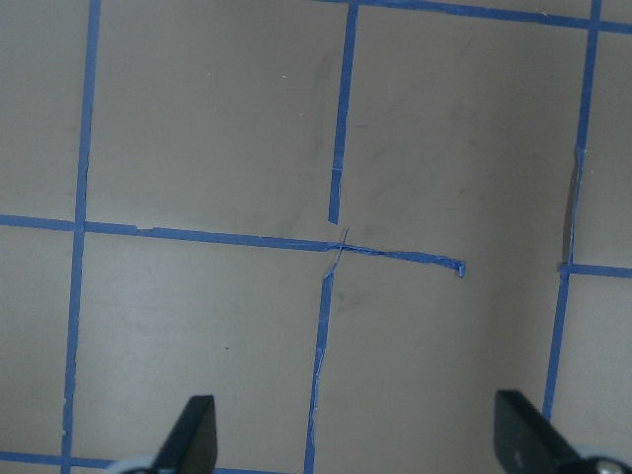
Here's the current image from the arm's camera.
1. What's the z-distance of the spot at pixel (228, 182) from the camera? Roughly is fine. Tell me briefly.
Its depth is about 45 cm.
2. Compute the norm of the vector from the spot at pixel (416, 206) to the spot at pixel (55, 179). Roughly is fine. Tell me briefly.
approx 35 cm
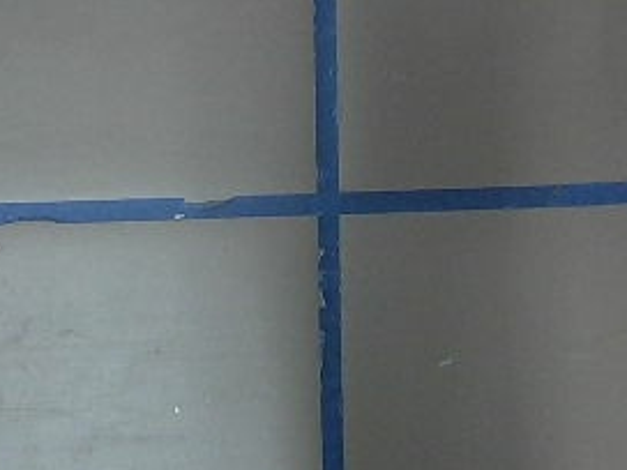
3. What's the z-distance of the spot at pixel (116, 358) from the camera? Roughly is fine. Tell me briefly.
Its depth is about 49 cm.
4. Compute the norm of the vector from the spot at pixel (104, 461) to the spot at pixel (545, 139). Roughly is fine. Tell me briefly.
approx 25 cm
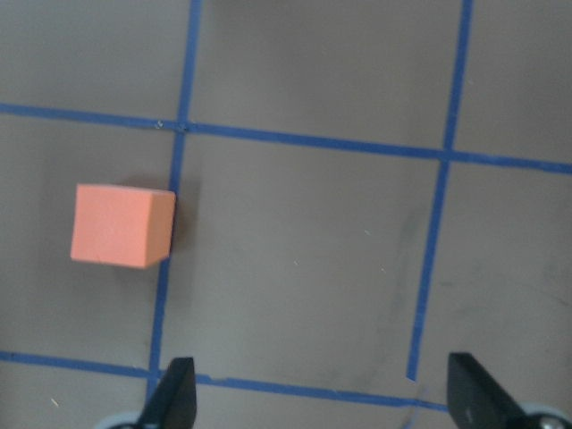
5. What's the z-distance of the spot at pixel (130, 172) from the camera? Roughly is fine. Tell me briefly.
Its depth is about 39 cm.
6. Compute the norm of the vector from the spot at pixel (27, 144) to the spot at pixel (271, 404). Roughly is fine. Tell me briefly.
approx 34 cm
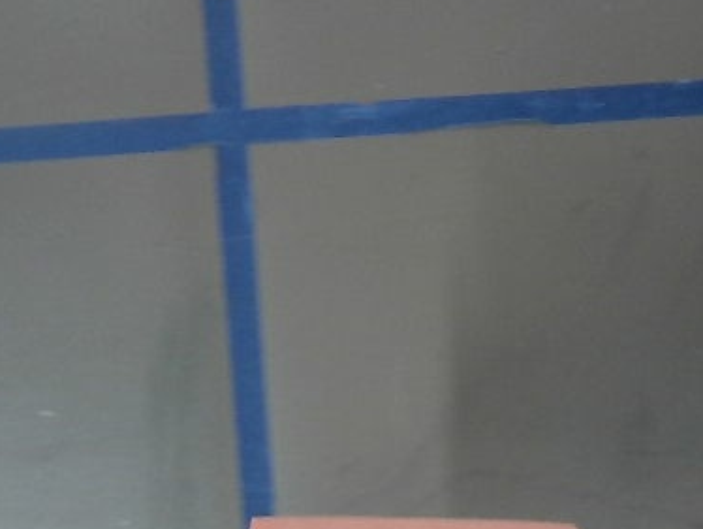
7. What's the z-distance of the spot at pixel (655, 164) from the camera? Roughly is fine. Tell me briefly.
Its depth is about 25 cm.
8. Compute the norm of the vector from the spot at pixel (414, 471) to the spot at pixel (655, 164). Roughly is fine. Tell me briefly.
approx 11 cm
